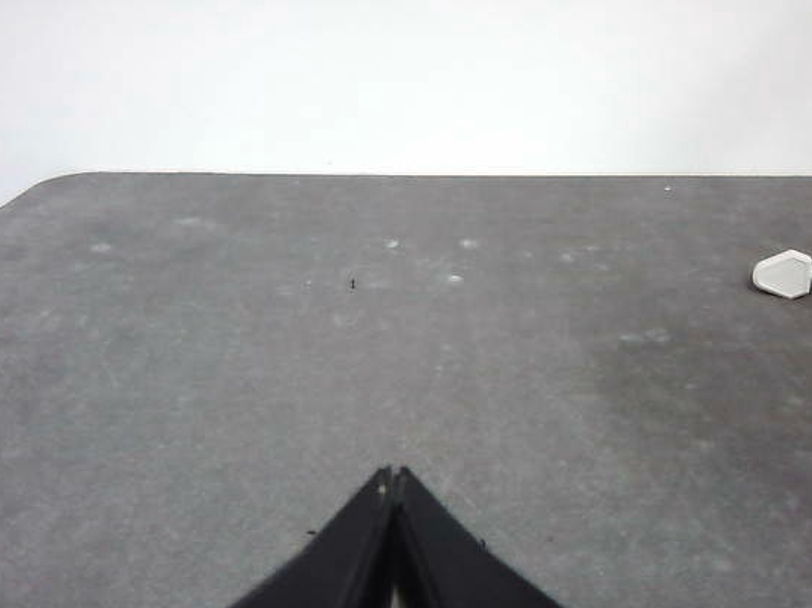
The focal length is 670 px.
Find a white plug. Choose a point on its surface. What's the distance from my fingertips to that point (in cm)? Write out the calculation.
Where the fingertips would meet: pixel (392, 489), depth ~ 13.3 cm
White plug: pixel (783, 273), depth ~ 46.9 cm
Forward = object depth - fingertip depth = 46.9 - 13.3 = 33.6 cm
Right of the fingertips ~ 27.2 cm
Down from the fingertips ~ -8.3 cm
Total distance = sqrt(forward**2 + right**2 + down**2) = sqrt(33.6**2 + 27.2**2 + (-8.3)**2) = 44.0 cm
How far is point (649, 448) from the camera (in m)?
0.330
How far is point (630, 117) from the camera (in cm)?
69.5
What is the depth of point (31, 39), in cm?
65.1
